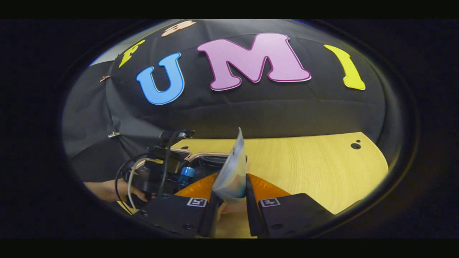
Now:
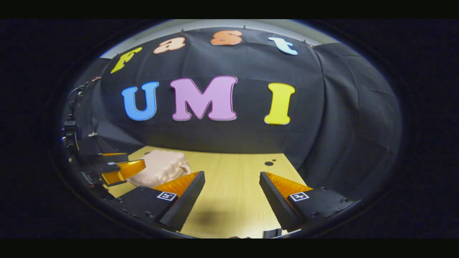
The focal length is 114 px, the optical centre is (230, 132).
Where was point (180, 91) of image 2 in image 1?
[215, 53]
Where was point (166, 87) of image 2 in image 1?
[192, 54]
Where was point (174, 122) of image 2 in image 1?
[215, 94]
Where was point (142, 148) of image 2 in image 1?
[179, 142]
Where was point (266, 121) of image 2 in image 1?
[346, 84]
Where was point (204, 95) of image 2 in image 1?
[254, 51]
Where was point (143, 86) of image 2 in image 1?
[161, 62]
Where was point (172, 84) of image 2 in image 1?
[199, 48]
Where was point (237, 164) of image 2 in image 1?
[318, 151]
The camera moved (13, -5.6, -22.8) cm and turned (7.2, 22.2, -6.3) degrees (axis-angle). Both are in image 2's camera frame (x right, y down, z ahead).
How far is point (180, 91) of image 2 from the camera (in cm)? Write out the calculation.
Match in image 1: (215, 53)
Lens distortion: too large to triangulate
Depth by eye ≈ 54.7 cm
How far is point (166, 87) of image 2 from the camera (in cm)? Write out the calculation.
Match in image 1: (192, 54)
Lens distortion: too large to triangulate
Depth by eye ≈ 53.4 cm
